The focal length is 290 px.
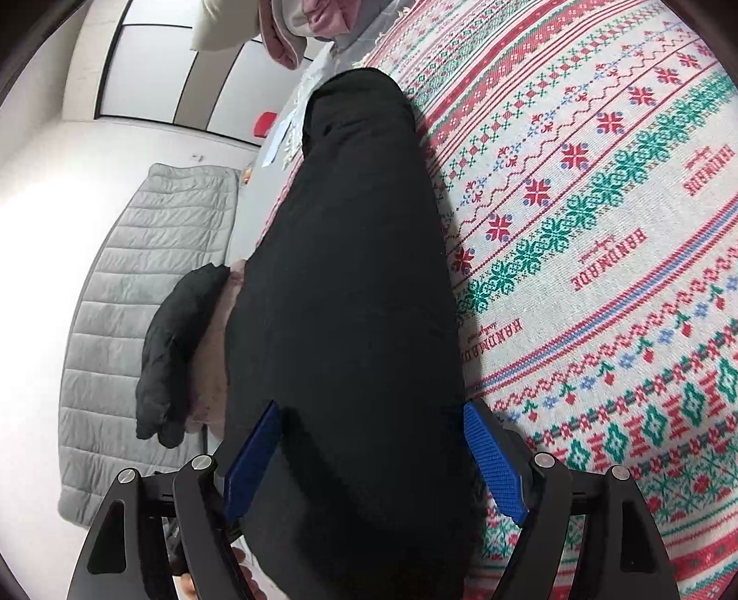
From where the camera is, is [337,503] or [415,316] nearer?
[337,503]

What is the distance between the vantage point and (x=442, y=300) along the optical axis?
13.4 cm

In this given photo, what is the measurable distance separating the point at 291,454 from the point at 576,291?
14.2cm

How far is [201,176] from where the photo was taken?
1324mm

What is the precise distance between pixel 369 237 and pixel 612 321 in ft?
0.387

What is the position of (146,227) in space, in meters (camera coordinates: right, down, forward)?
(-1.015, -0.354, 1.021)

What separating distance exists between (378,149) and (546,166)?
10.4 cm

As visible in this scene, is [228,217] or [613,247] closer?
[613,247]

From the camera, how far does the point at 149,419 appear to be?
373 mm

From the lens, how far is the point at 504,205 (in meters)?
0.140

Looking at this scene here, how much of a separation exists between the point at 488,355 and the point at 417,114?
0.217 m

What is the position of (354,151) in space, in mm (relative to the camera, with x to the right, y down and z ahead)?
(-10, -101, 180)

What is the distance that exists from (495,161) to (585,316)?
0.340ft

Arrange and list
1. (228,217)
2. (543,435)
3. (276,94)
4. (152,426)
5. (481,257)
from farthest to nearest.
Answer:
(276,94), (228,217), (152,426), (481,257), (543,435)

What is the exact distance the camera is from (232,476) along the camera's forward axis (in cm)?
6.7

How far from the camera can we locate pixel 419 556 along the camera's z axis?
0.078 metres

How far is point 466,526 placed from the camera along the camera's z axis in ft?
0.302

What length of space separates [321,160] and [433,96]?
12.1 cm

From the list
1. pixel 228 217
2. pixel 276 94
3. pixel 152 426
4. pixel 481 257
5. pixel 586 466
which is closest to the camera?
pixel 586 466

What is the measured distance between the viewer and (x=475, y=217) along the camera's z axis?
0.155 m

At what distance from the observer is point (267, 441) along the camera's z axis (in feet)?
0.339

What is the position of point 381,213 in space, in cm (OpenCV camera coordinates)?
(0.7, -4.6, 15.0)

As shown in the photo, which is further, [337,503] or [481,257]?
[481,257]
